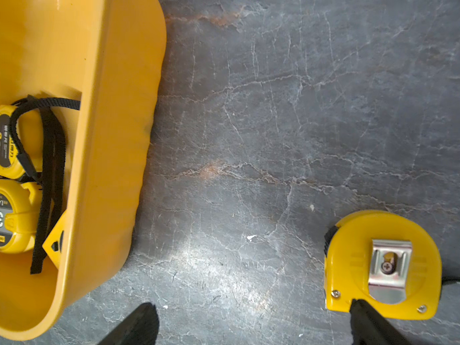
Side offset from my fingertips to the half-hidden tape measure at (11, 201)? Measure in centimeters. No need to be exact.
19 left
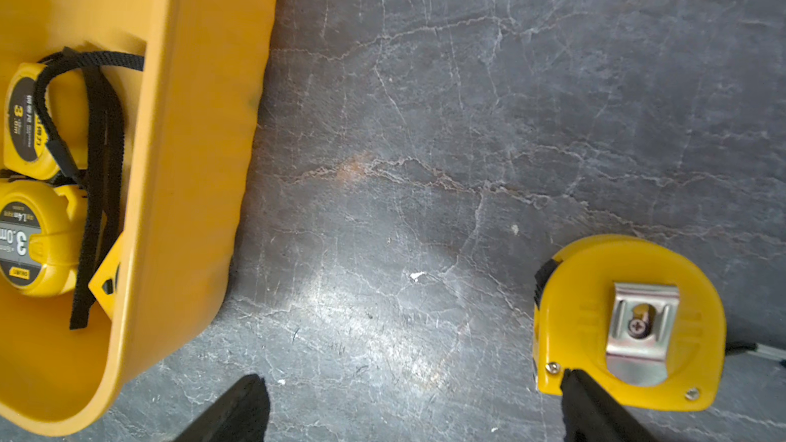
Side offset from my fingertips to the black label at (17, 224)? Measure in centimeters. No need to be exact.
20 left
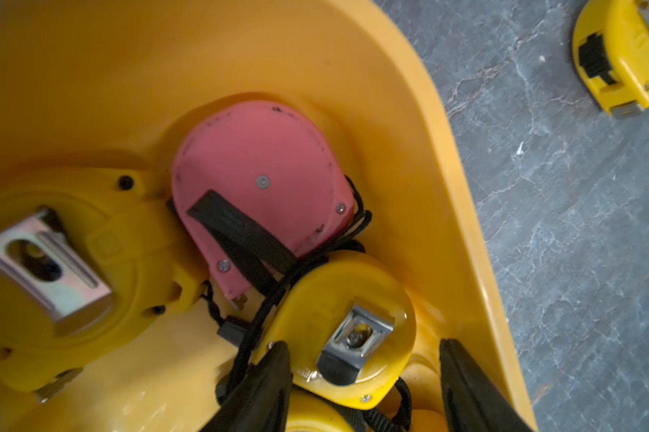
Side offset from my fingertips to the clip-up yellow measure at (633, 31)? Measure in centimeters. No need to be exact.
14 right
